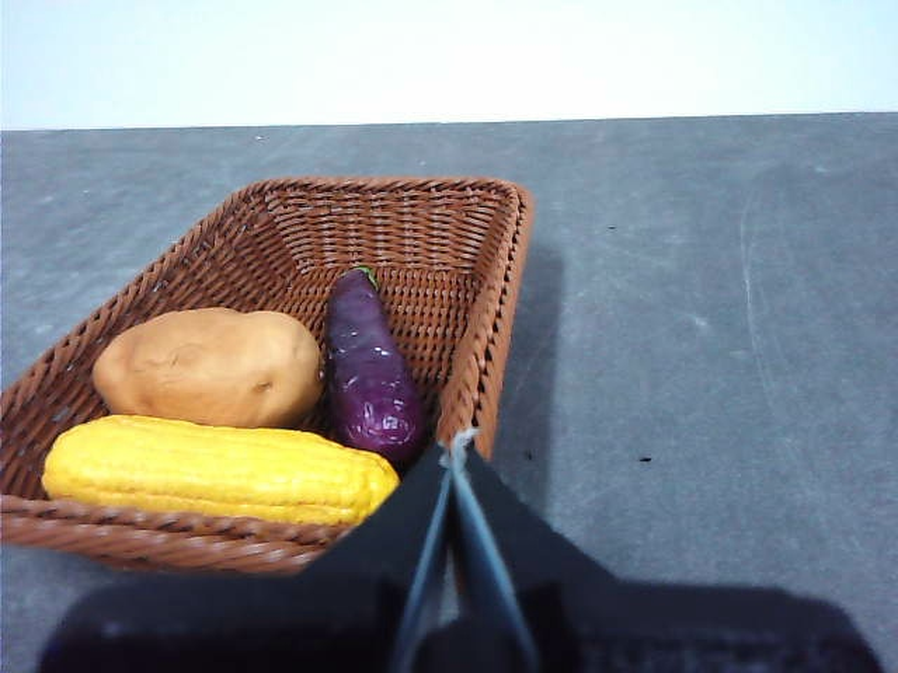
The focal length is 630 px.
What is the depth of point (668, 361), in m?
0.345
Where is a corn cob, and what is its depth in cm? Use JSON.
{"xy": [148, 463], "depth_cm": 22.6}
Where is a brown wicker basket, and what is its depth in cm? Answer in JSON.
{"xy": [441, 239], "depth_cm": 40.9}
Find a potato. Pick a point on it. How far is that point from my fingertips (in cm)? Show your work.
Where the fingertips would meet: pixel (459, 456), depth ≈ 13.4 cm
Potato: pixel (204, 365), depth ≈ 24.9 cm
Ahead = object depth − fingertip depth = 24.9 − 13.4 = 11.5 cm
Right of the fingertips ≈ -10.0 cm
Down from the fingertips ≈ -1.4 cm
Straight-line distance = √(ahead² + right² + down²) = √(11.5² + (-10.0)² + (-1.4)²) = 15.3 cm
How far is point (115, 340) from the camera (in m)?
0.265
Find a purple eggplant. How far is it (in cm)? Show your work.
Pixel: (372, 393)
Opposite edges: (327, 386), (403, 358)
Span in pixels = √((403 − 327)² + (386 − 358)²) = 81 px
Actual span ≈ 3.4 cm
Distance = focal length × actual span ÷ span in pixels = 630 × 3.4 ÷ 81 = 26.4 cm
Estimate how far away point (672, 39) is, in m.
0.651
